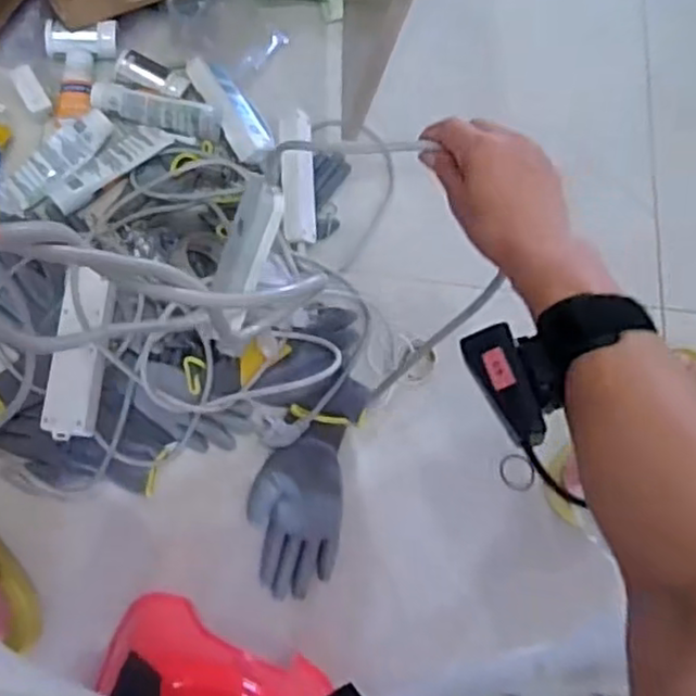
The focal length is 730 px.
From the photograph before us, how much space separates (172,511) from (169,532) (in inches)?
0.91

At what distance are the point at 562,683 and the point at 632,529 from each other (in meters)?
0.150

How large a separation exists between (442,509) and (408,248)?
1.040 ft

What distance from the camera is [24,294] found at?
0.833 metres

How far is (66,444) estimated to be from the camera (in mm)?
798

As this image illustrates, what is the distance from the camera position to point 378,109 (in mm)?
1007

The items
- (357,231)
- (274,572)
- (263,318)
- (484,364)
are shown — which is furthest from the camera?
(357,231)

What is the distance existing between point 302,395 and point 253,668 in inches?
11.46

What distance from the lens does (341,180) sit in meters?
0.947

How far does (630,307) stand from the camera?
44.2cm

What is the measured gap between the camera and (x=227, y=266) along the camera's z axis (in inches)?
28.27

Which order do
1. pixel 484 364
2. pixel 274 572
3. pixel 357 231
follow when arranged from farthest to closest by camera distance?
pixel 357 231 > pixel 274 572 > pixel 484 364

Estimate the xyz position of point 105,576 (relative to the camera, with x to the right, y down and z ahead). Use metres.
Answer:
(-0.277, 0.259, 0.818)

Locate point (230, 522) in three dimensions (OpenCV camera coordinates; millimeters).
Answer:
(-139, 200, 856)

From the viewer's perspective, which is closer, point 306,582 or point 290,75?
point 306,582

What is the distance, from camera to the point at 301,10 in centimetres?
100.8

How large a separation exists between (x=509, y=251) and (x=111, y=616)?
61.2cm

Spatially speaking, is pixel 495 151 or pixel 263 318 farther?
pixel 495 151

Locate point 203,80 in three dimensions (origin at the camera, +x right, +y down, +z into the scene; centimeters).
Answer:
(-18.8, -35.0, 91.7)

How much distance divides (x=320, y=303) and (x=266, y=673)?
0.404 meters

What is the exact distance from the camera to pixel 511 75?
41.19 inches

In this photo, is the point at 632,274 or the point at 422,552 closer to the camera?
the point at 422,552

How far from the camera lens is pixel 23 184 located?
872 mm
